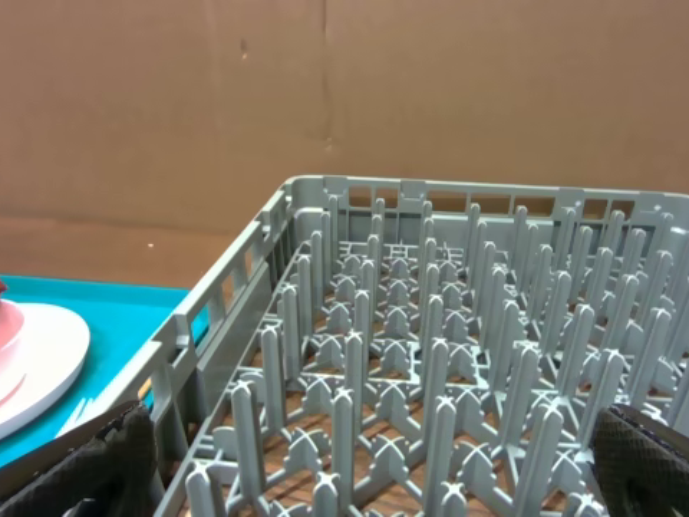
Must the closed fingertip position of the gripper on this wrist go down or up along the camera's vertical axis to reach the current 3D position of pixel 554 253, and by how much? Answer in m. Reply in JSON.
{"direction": "up", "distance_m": 0.040}

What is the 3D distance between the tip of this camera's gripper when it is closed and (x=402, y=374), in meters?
0.297

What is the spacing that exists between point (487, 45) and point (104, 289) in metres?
0.493

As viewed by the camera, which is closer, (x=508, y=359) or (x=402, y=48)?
(x=508, y=359)

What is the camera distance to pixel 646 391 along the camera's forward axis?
0.328 m

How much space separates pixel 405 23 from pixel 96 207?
1.654 ft

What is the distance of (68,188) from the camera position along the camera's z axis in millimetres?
699

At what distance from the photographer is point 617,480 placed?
83mm

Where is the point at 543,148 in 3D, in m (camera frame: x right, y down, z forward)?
(0.240, -0.132, 0.545)

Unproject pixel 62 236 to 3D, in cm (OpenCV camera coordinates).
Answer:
(-39.0, -3.1, 66.7)

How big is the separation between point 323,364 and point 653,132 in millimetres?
459

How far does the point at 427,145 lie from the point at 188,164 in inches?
12.61

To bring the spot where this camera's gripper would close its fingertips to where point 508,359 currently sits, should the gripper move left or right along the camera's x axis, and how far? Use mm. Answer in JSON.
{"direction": "right", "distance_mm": 122}

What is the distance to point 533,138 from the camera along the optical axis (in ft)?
1.782

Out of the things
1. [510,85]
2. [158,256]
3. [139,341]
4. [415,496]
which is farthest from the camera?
[158,256]

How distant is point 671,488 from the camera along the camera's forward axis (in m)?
0.069

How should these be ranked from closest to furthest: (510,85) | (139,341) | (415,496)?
(415,496), (139,341), (510,85)

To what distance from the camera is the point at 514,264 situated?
54.2cm

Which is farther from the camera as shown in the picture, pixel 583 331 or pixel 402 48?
pixel 402 48

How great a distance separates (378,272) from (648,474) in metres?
0.460

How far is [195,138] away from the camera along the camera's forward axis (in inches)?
24.60

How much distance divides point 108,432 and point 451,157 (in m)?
0.541

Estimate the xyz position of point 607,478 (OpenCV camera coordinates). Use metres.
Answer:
(0.051, 0.043, 0.087)

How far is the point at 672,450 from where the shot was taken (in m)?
0.069

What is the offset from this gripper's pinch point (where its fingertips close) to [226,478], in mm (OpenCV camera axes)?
(-77, 99, 191)

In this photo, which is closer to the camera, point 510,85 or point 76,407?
point 76,407

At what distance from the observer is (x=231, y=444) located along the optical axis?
29.8cm
